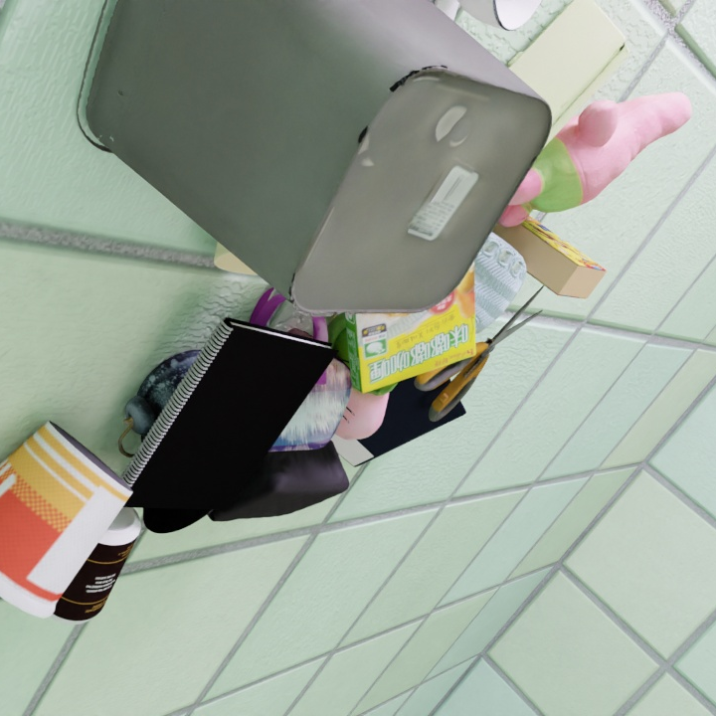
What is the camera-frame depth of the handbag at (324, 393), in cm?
90.4
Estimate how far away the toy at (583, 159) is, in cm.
98.2
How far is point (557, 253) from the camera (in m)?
1.04
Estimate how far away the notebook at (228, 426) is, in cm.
84.4
